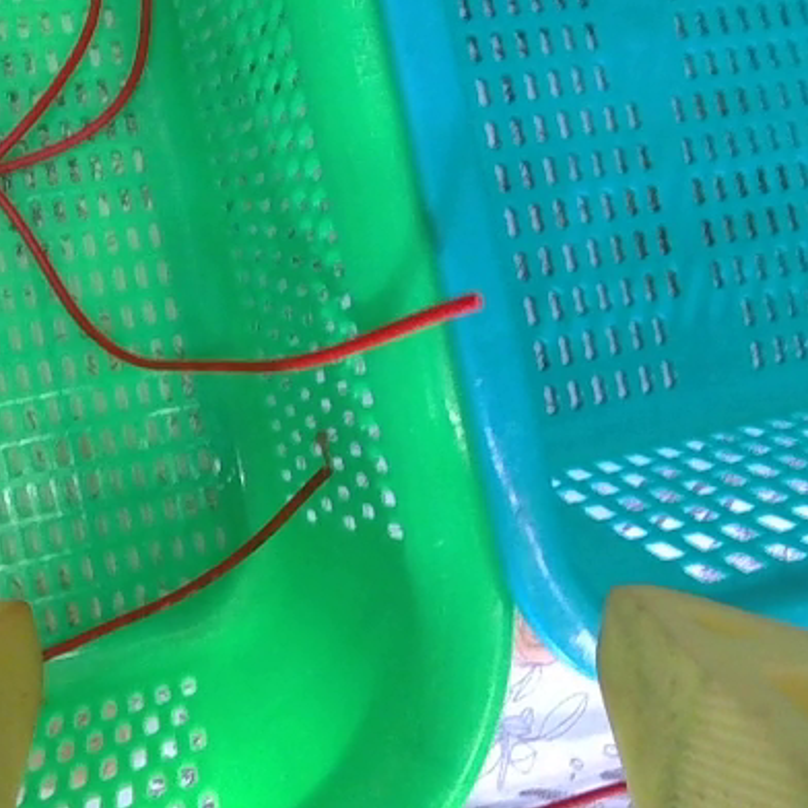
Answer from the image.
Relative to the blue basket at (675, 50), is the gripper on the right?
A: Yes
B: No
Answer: B: No
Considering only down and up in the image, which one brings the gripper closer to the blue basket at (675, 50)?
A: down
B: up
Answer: B: up
